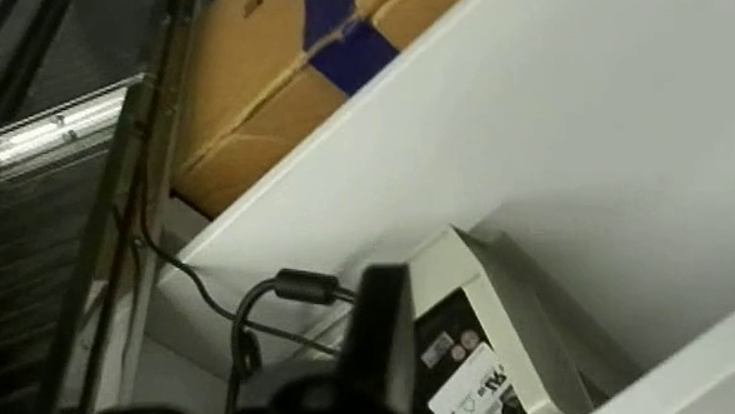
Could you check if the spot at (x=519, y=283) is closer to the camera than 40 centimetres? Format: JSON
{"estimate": false}

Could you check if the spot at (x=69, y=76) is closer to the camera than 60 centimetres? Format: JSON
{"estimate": false}

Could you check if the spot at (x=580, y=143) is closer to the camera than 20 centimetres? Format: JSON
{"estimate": false}

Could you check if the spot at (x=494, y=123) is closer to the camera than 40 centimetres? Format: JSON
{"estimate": false}

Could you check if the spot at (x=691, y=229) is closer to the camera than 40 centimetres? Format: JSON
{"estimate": false}

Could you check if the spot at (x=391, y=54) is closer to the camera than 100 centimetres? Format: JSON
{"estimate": true}

